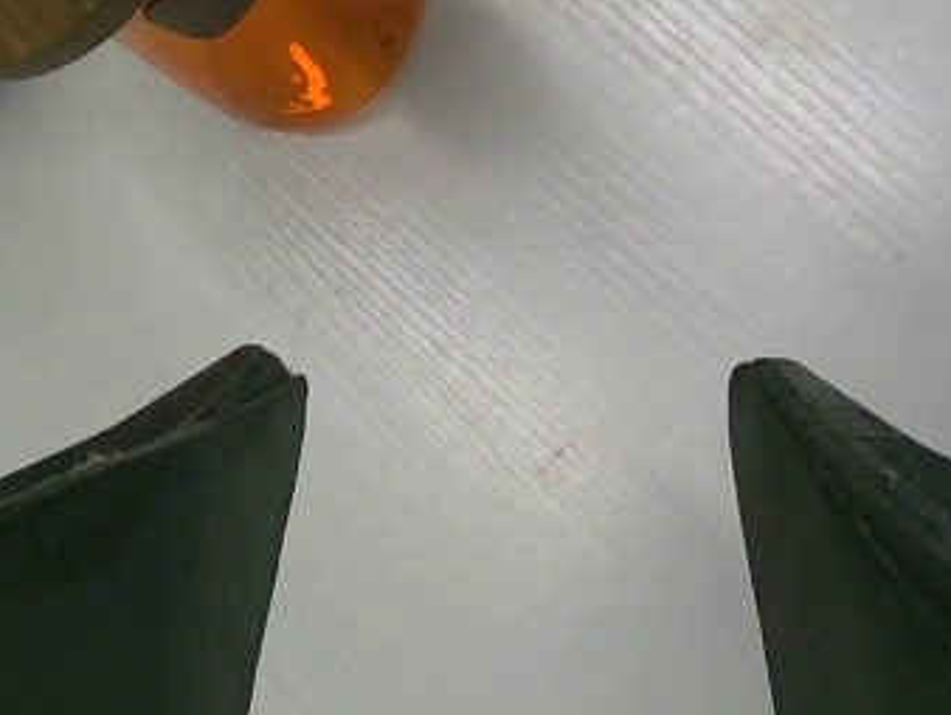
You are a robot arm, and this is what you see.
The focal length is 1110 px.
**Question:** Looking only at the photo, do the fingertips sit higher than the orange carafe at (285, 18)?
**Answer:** No.

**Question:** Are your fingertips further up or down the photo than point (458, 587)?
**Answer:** The fingertips are further up in the photo.

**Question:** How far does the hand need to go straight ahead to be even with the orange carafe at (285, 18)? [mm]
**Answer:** 153 millimetres.

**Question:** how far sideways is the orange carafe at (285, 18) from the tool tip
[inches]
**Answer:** 2.5 inches left, approximately.

